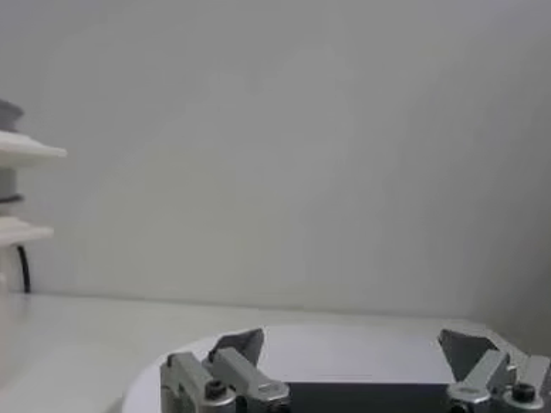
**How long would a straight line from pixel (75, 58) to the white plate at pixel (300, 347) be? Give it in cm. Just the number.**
47.8

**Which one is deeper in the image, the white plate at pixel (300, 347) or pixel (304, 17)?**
pixel (304, 17)

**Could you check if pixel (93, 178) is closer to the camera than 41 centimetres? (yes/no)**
No.

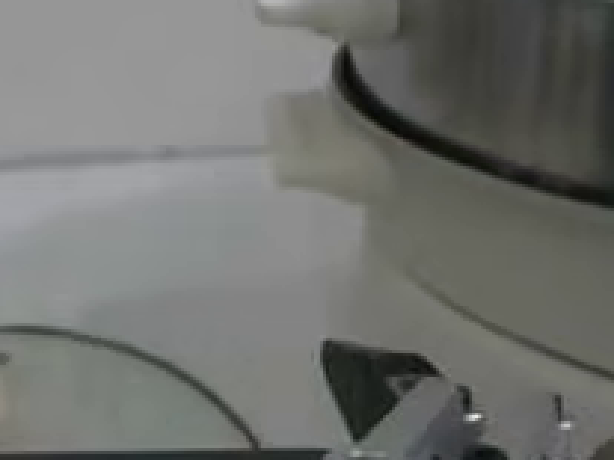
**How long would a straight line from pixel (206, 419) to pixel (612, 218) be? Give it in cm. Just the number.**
21.0

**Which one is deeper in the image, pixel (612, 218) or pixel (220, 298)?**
pixel (220, 298)

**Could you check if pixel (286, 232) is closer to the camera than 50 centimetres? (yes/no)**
No.

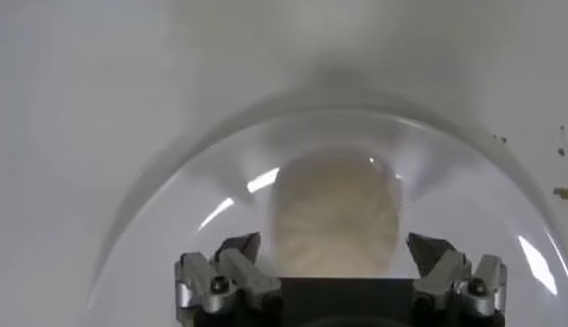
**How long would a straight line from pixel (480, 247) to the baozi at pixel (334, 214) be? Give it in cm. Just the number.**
10.3

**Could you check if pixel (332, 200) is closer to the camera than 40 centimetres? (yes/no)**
Yes.

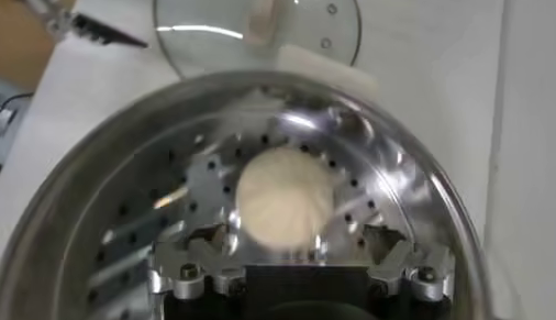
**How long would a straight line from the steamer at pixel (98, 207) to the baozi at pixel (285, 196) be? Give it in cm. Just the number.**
13.9

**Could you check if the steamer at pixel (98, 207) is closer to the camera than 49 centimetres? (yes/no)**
Yes.

